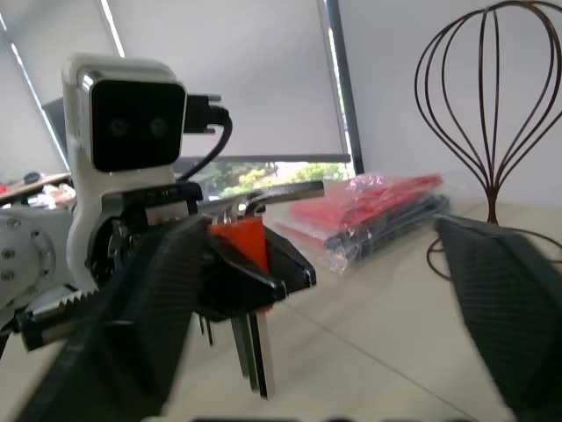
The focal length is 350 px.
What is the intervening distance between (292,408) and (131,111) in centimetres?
26.7

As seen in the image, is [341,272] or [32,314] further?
[341,272]

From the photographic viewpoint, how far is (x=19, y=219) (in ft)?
0.648

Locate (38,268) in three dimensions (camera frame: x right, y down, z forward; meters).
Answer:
(-0.140, 0.034, 0.200)

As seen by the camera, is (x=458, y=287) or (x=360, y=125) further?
(x=360, y=125)

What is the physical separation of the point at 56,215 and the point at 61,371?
183mm

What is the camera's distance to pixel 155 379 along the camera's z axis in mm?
69

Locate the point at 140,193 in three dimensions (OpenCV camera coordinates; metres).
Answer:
(-0.059, -0.007, 0.148)

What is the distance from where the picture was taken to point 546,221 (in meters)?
0.478

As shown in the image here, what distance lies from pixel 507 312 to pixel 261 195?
118 mm

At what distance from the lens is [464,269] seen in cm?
8.7

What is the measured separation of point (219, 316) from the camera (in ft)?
0.459

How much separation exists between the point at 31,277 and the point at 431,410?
28.7 centimetres

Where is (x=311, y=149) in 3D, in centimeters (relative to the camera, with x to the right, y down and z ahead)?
(11.2, -20.4, 116.9)

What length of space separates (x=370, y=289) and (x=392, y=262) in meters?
0.073

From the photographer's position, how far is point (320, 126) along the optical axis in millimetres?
1112

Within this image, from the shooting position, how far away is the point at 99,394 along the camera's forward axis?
5.9cm

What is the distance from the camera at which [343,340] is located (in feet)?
1.165

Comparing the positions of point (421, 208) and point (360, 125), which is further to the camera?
point (360, 125)

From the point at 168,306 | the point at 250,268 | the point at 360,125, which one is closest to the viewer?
the point at 168,306

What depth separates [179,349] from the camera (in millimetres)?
80

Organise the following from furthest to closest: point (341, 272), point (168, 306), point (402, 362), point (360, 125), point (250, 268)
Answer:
point (360, 125), point (341, 272), point (402, 362), point (250, 268), point (168, 306)

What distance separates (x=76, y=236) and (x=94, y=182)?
1.00 inches
